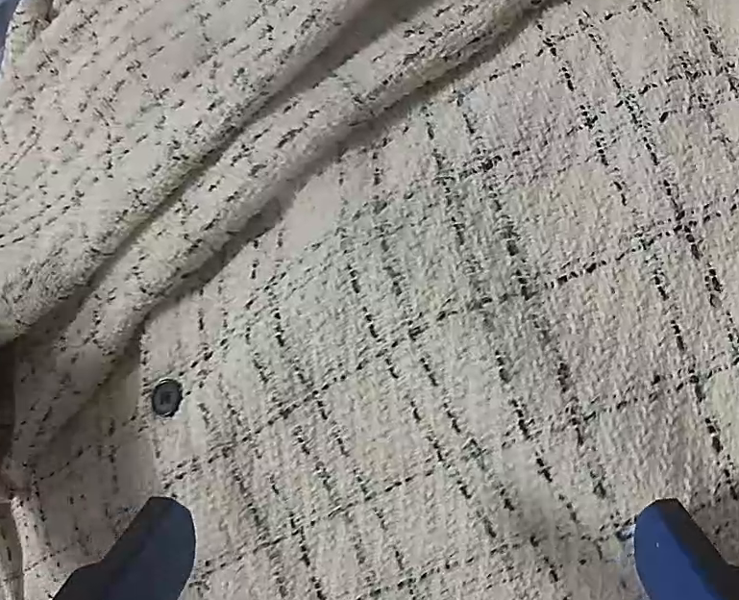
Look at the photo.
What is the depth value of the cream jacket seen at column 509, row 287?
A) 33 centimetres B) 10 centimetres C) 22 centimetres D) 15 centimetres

D

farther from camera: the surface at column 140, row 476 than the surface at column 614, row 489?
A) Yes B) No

A

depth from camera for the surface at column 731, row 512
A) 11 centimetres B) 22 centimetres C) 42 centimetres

A

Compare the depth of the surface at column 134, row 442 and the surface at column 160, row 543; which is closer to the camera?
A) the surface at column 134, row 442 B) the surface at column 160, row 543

B

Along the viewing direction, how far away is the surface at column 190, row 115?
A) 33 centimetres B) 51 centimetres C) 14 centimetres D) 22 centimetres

D

